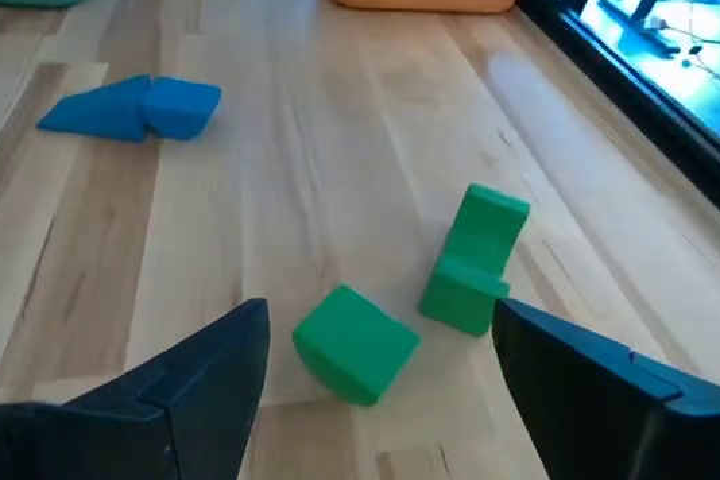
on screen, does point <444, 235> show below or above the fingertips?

Point <444, 235> appears above the fingertips in the picture.

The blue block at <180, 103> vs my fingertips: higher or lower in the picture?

In the picture, the blue block at <180, 103> appears higher than the fingertips.

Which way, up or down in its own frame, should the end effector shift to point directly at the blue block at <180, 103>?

Move the gripper up.

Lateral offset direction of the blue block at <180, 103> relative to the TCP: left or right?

The answer is left.

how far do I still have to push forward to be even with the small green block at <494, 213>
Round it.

About 9 centimetres, forward only.

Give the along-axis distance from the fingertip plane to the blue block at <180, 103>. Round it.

Roughly 16 centimetres ahead of the tips.

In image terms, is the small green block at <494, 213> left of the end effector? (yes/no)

no

